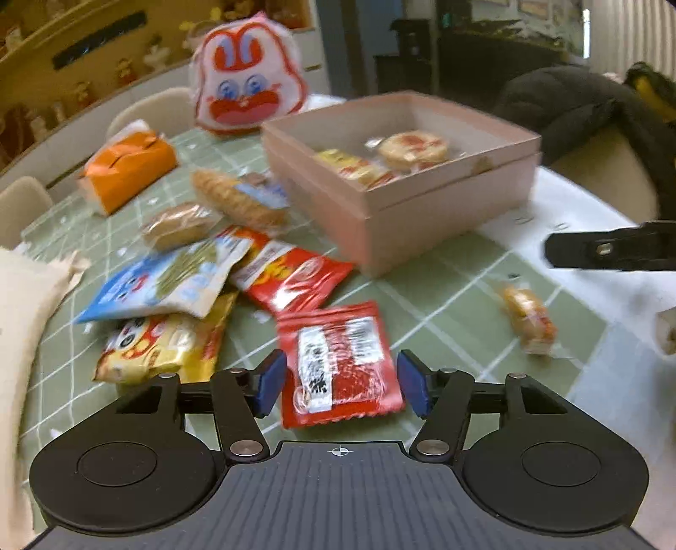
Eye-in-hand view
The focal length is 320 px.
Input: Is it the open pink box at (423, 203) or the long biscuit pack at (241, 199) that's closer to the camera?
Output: open pink box
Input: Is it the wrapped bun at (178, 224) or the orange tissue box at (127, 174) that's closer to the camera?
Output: wrapped bun
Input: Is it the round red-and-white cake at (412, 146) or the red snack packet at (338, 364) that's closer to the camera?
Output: red snack packet
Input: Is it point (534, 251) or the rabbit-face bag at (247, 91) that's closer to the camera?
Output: point (534, 251)
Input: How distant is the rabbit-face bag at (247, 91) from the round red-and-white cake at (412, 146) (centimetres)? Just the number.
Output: 31.2
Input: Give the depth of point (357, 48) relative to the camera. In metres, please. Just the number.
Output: 2.515
